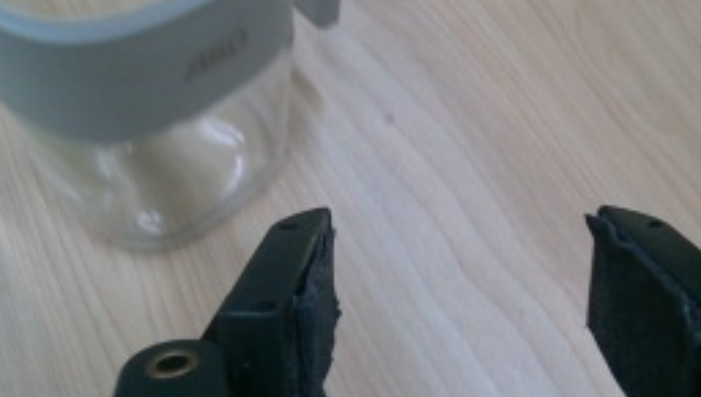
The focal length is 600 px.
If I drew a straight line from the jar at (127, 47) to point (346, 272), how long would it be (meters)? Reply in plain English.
The segment joining the jar at (127, 47) and point (346, 272) has a length of 0.112 meters.
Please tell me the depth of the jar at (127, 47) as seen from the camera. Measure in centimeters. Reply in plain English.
The z-distance from the camera to the jar at (127, 47) is 12.1 centimeters.
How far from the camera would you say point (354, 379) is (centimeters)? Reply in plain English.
From where the picture was taken, point (354, 379) is about 19.2 centimeters away.
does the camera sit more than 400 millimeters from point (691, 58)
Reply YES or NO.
NO
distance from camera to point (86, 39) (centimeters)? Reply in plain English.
Point (86, 39) has a depth from the camera of 11.6 centimeters.
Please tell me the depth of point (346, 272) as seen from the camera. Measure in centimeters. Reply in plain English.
Measured from the camera, point (346, 272) is 20.9 centimeters away.
